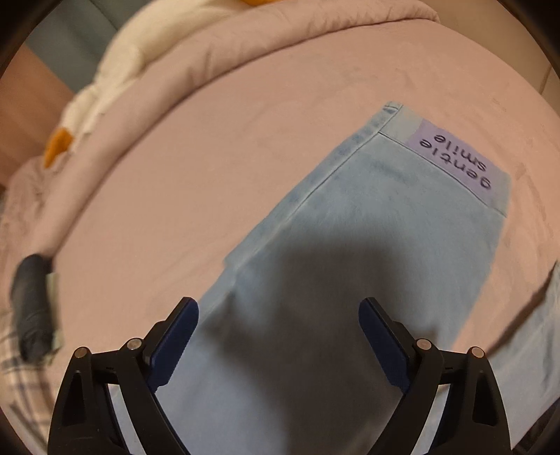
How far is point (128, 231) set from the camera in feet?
0.70

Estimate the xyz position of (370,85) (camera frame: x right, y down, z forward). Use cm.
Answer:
(9.6, -16.5, 17.2)

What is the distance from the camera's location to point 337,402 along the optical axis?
0.349 feet

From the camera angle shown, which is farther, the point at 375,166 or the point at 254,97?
the point at 254,97

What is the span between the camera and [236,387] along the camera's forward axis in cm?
12.8

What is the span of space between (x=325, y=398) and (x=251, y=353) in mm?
60

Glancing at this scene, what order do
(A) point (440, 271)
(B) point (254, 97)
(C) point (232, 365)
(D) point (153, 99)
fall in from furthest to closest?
1. (D) point (153, 99)
2. (B) point (254, 97)
3. (C) point (232, 365)
4. (A) point (440, 271)

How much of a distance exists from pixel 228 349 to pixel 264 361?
28mm

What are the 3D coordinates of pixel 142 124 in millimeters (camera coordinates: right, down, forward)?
(-228, -192, 267)

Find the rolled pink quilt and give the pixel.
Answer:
(217, 52)

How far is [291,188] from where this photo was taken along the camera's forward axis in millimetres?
161

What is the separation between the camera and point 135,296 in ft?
0.60

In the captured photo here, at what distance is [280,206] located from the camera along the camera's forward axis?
159 millimetres

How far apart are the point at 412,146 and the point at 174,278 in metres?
0.23

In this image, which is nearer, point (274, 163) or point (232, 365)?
point (232, 365)

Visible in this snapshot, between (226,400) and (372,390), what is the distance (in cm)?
10.4

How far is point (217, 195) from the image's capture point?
182 millimetres

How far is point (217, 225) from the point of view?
0.568ft

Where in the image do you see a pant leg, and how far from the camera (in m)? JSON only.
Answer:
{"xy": [367, 228], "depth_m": 0.135}
